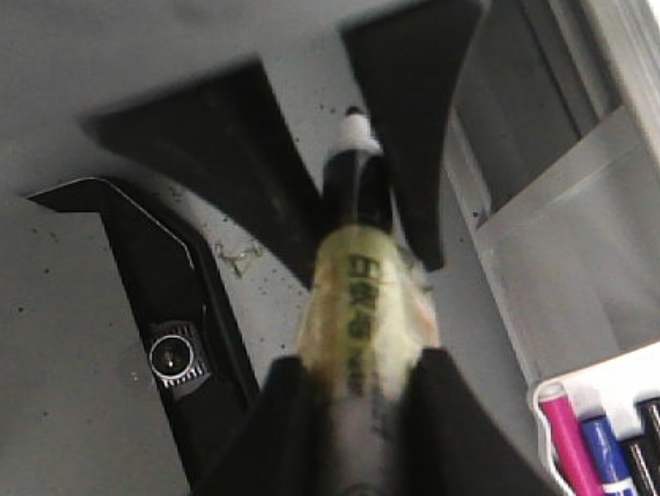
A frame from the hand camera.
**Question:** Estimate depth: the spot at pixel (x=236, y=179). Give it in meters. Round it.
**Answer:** I'd say 0.13 meters.

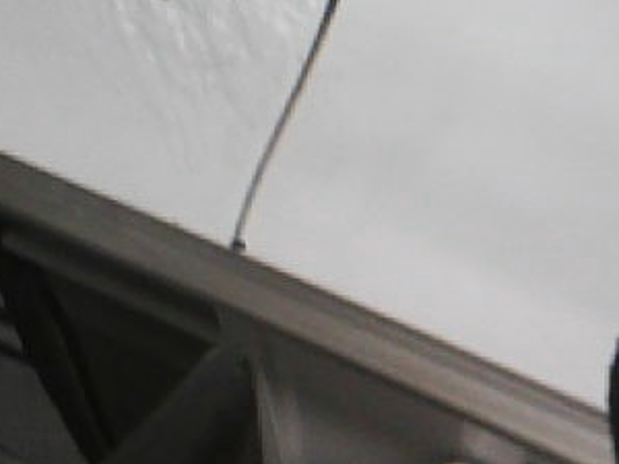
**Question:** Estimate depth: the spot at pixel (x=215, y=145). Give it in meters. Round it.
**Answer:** I'd say 0.36 meters.

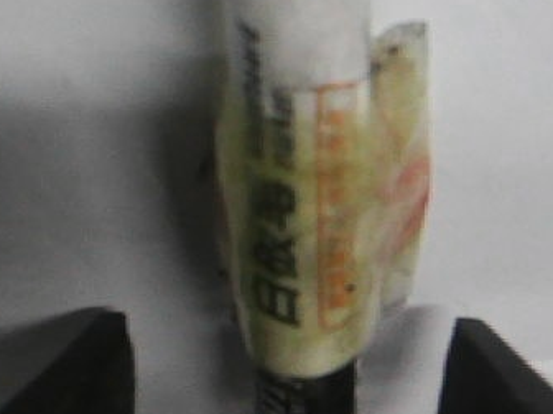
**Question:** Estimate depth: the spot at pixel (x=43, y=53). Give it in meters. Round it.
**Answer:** I'd say 0.10 meters.

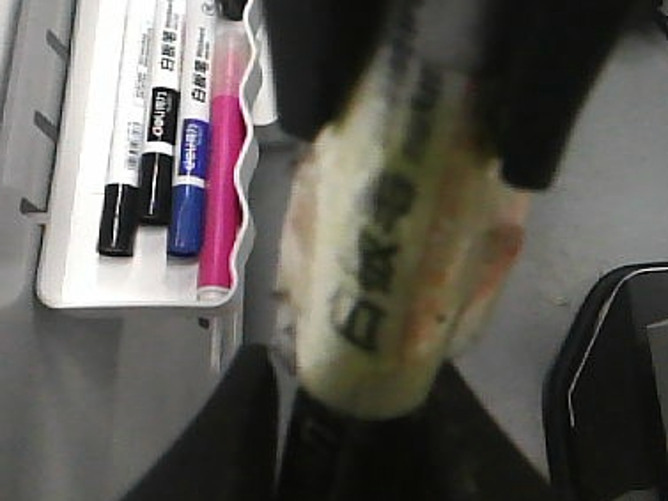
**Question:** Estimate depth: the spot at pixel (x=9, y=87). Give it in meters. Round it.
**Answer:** I'd say 0.26 meters.

